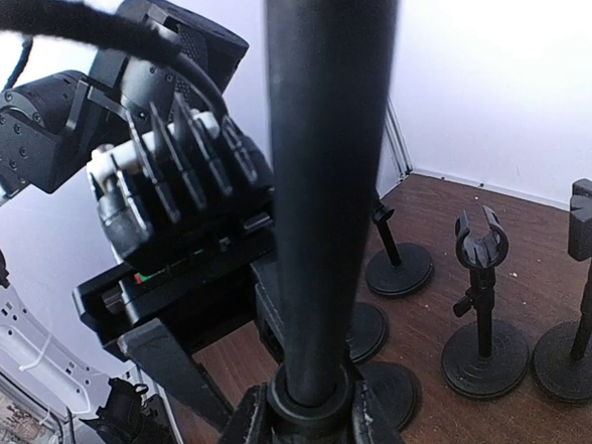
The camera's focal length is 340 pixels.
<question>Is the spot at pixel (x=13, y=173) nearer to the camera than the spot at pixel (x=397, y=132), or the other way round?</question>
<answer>the spot at pixel (x=13, y=173)</answer>
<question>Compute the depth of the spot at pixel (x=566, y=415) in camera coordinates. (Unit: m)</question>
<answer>0.245 m</answer>
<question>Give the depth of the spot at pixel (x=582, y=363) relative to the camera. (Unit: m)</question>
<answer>0.263 m</answer>
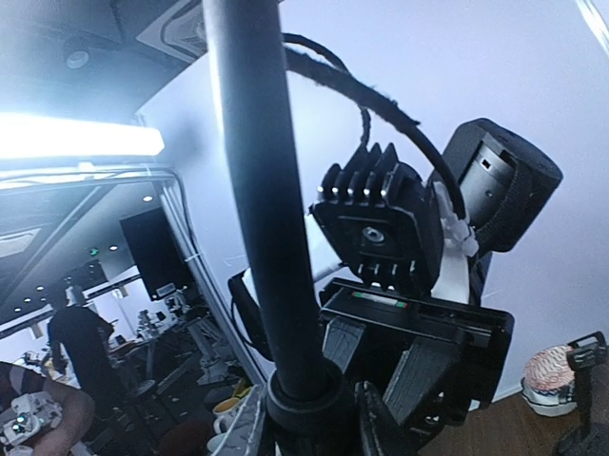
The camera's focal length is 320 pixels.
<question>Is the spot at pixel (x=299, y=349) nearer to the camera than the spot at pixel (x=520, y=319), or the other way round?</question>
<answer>the spot at pixel (x=299, y=349)</answer>
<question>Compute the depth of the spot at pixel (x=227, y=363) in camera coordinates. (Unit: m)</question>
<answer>1.246 m</answer>
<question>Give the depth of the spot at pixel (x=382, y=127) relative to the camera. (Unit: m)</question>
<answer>0.537 m</answer>
